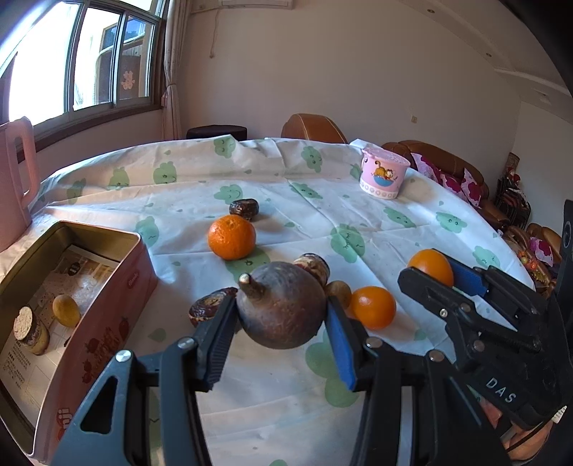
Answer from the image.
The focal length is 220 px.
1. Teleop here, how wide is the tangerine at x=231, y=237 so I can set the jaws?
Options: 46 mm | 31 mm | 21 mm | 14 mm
46 mm
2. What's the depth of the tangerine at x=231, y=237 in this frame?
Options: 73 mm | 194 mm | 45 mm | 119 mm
194 mm
